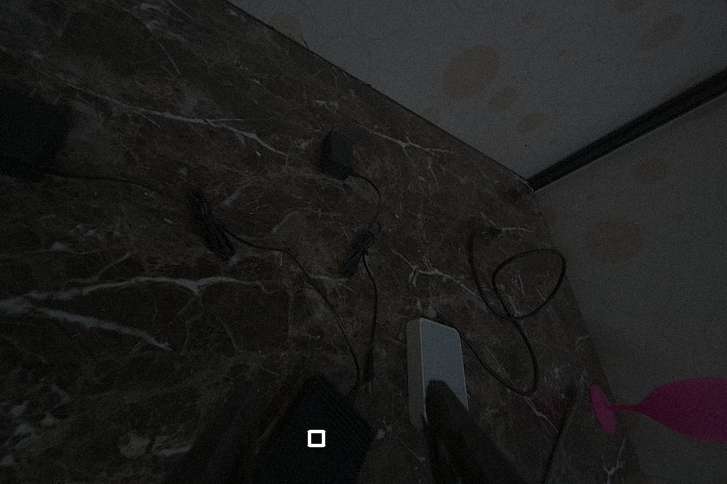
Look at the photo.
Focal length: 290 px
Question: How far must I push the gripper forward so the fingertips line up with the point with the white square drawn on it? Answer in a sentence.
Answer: It's 75 mm.

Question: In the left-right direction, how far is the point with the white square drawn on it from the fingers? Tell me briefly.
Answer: 18 mm to the left, roughly.

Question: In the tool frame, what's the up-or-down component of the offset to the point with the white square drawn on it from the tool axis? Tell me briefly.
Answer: Looks like 147 mm down.

